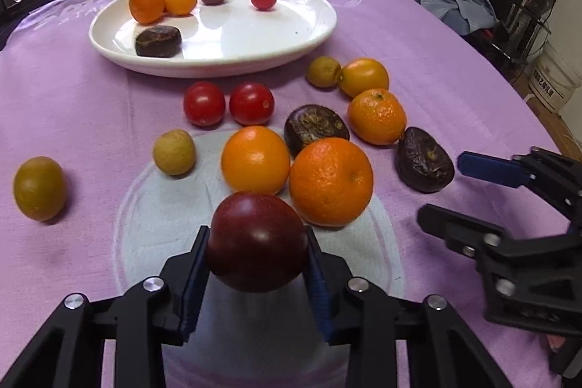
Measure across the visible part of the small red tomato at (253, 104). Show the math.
True size ~ 2.9 cm
Edge pixels: (229, 104), (274, 104)
Size in the image = 274 - 229 = 45 px
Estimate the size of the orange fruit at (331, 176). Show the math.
True size ~ 4.3 cm
Edge pixels: (331, 138), (331, 226)
Size in the image = 226 - 138 = 88 px
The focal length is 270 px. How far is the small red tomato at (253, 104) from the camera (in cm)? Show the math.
Depth = focal length * true size / size in the image = 270 * 2.9 / 45 = 17.4 cm
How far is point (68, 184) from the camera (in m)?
0.148
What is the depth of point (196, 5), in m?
0.264
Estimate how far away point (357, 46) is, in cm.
25.7
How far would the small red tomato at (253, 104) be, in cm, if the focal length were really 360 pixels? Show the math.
Depth = focal length * true size / size in the image = 360 * 2.9 / 45 = 23.2 cm
